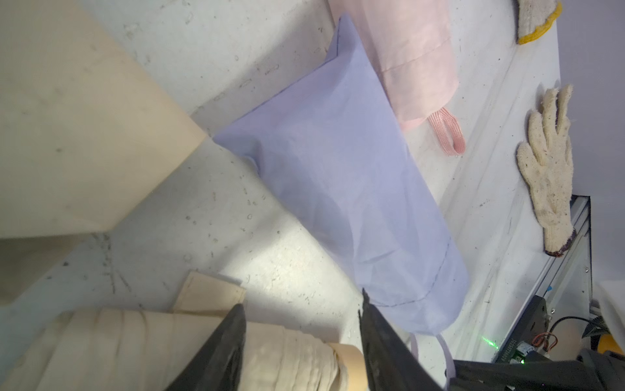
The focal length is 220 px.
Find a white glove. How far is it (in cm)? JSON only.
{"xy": [543, 156], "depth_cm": 26.6}
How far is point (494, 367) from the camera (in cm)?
16.3
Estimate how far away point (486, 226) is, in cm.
23.8
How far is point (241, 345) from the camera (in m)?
0.089
